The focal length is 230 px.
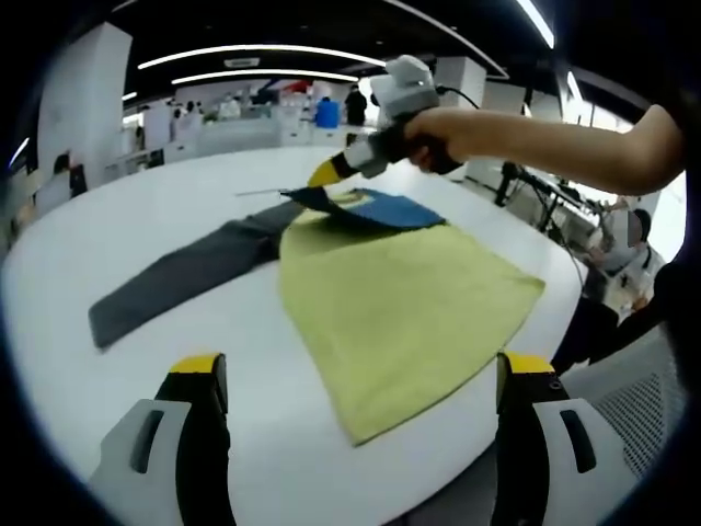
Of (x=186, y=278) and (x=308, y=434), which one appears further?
(x=186, y=278)

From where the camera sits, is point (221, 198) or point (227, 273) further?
point (221, 198)

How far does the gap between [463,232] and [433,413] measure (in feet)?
1.189

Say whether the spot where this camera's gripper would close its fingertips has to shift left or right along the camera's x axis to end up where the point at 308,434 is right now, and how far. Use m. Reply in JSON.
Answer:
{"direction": "left", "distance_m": 0.035}

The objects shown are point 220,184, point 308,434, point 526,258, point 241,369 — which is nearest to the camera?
point 308,434

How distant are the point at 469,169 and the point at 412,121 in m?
5.027

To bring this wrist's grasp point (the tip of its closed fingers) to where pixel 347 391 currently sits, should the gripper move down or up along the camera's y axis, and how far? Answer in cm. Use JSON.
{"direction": "down", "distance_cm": 5.5}

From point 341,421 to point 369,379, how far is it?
4.4cm

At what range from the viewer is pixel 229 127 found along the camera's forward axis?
0.919 m

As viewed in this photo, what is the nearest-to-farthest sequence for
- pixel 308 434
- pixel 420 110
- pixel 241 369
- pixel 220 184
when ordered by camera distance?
1. pixel 308 434
2. pixel 241 369
3. pixel 420 110
4. pixel 220 184

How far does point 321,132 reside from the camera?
86.73 inches

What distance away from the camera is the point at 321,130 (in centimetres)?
220.0

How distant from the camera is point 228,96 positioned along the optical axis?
159.58 inches

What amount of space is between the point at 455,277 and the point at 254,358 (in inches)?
10.58

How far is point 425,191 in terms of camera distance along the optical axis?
0.628 m

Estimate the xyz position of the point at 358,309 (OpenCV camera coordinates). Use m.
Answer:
(-0.001, 0.054, 0.241)

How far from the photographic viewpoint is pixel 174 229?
325mm

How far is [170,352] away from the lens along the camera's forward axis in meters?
0.156

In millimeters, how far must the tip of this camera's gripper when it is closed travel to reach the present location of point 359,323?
102

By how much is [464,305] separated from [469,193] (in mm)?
582

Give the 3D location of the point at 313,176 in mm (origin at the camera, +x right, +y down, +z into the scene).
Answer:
(-57, -101, 271)

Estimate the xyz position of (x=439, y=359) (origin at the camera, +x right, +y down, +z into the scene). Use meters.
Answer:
(0.074, 0.095, 0.194)

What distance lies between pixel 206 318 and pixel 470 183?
4.901 meters

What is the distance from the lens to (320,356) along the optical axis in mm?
189

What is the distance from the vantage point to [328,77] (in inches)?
189.24

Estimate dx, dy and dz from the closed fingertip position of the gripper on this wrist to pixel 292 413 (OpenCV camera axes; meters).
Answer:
(-0.048, 0.066, 0.017)

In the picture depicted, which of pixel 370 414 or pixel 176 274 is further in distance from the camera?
pixel 176 274
